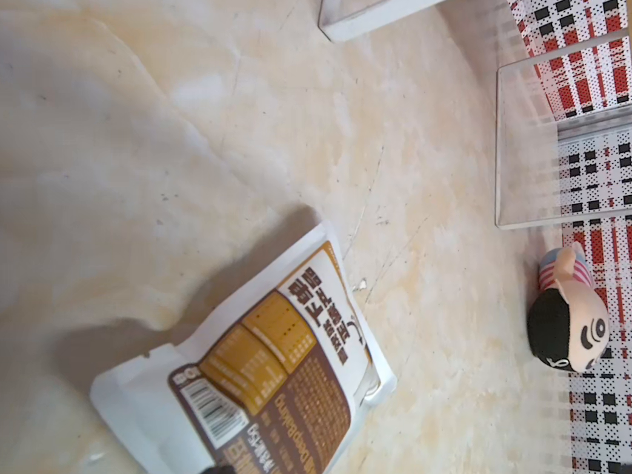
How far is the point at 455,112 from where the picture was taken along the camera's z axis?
0.38 meters

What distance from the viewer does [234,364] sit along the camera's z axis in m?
0.15

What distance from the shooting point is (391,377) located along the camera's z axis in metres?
0.23

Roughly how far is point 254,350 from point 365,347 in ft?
0.22

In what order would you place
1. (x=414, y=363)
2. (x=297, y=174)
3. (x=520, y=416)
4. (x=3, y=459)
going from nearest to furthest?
(x=3, y=459)
(x=297, y=174)
(x=414, y=363)
(x=520, y=416)

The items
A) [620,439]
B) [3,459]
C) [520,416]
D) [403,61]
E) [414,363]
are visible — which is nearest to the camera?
[3,459]

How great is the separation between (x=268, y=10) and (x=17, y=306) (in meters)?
0.15

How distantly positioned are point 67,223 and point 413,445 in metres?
0.22

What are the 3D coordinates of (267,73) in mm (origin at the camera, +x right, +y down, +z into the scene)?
(-20, -71, 208)

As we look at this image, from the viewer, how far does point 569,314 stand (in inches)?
16.75

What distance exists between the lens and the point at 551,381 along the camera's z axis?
0.55m

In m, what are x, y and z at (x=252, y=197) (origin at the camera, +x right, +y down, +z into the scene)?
(-0.025, -0.016, 0.194)

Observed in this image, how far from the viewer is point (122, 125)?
15.9 centimetres

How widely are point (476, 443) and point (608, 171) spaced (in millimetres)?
692

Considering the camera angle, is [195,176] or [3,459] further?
[195,176]

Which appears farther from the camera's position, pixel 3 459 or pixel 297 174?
pixel 297 174

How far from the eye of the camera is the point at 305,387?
16.4 cm

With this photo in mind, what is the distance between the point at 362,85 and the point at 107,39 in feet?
0.47

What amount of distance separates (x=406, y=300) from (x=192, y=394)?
0.556ft

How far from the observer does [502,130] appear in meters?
0.49

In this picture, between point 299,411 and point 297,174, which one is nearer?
point 299,411

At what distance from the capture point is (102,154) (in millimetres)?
154

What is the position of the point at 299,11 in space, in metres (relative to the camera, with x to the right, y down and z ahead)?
(-0.006, -0.110, 0.229)
